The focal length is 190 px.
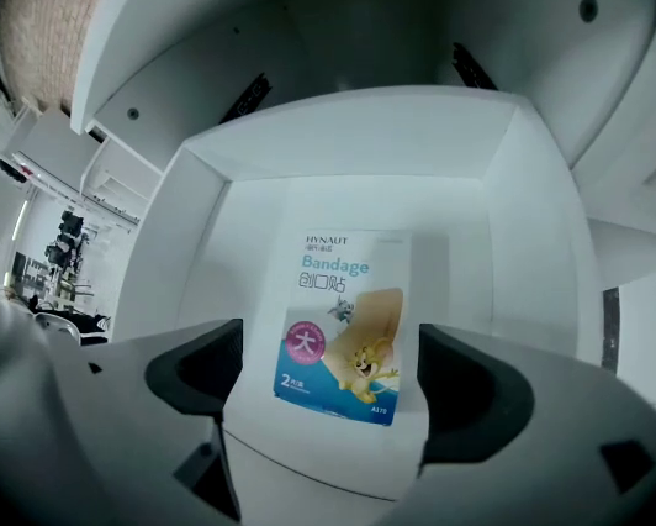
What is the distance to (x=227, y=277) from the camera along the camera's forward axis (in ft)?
0.63

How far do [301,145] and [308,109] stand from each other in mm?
35

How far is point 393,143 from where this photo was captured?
0.380 ft

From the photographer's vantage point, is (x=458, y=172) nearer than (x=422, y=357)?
No

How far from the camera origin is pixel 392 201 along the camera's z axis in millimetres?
151

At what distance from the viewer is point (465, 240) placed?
125 mm

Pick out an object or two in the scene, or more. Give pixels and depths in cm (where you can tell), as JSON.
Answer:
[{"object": "bandage packet", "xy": [344, 321]}, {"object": "open drawer", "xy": [180, 259], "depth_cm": 20.0}]

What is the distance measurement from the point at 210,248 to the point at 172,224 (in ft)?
0.18

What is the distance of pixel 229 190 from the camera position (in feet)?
0.74

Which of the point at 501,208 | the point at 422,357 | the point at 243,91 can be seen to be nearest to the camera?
the point at 422,357

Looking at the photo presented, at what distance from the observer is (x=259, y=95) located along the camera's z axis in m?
0.25

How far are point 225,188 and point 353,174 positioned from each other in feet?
0.60

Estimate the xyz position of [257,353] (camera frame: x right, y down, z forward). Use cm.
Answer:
(-6.6, 8.7, 16.5)

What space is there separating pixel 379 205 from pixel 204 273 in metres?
0.21

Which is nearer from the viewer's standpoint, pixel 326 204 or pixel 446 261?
pixel 446 261

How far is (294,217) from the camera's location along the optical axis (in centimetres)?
18.1

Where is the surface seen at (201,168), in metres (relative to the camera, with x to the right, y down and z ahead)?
(-0.166, -0.117, 0.194)

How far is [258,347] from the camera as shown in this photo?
0.543ft
